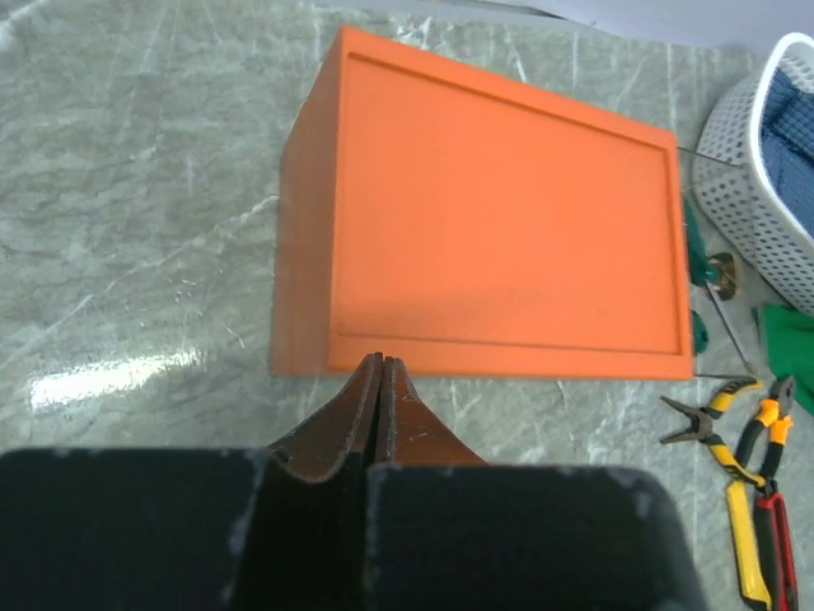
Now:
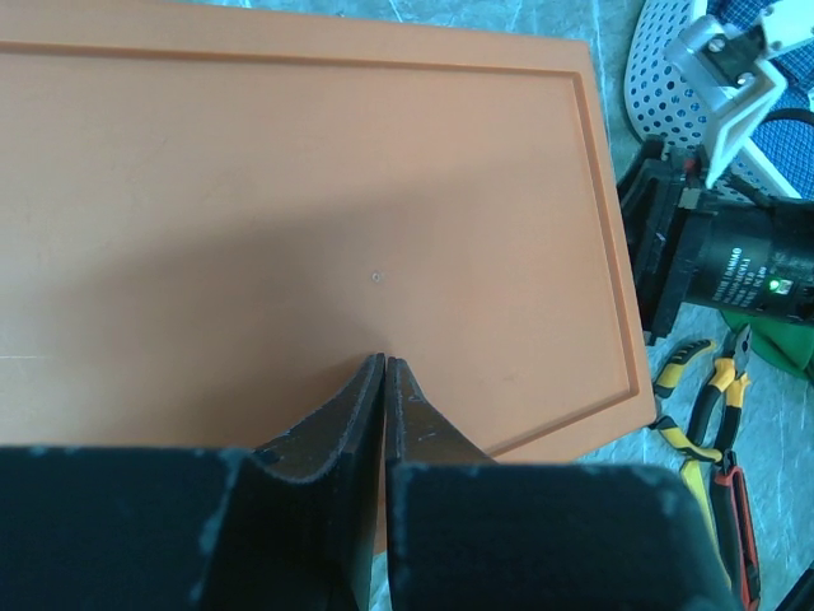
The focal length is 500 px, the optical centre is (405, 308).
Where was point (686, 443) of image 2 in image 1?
[732, 461]
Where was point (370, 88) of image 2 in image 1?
[561, 142]
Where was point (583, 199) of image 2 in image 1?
[672, 224]
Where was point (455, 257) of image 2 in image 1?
[598, 241]
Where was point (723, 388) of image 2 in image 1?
[767, 424]
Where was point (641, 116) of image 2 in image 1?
[706, 193]
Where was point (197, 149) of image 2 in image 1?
[484, 160]
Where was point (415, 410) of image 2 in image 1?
on the gripper
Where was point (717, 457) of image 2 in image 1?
[761, 482]
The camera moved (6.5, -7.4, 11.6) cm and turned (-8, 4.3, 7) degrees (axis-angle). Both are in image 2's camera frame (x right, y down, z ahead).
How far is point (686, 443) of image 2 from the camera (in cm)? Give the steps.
In image 1: (732, 461)
Lens distortion: small
With the camera's turn undone = (732, 461) rotated by (8, -4.3, -7) degrees = (684, 347)
Shift in y = 347 − 443 = -96 px
Pixels from centre = 347 − 308 = 39 px
Depth = (focal length × move down − pixels from centre × move ahead) / shift = (500 × (-7.4) − 39 × 11.6) / (-96) = (-3700 − 452.4) / (-96) = -4152.4 / (-96) = 43.3 cm
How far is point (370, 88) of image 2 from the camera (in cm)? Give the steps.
In image 1: (561, 142)
Lens distortion: small
With the camera's turn undone = (561, 142) rotated by (8, -4.3, -7) degrees = (502, 48)
Shift in x = 502 − 370 = 132 px
Pixels from centre = 502 − 405 = 97 px
Depth = (focal length × move right − pixels from centre × move ahead) / shift = (500 × 6.5 − 97 × 11.6) / 132 = (3250 − 1125.2) / 132 = 2124.8 / 132 = 16.1 cm
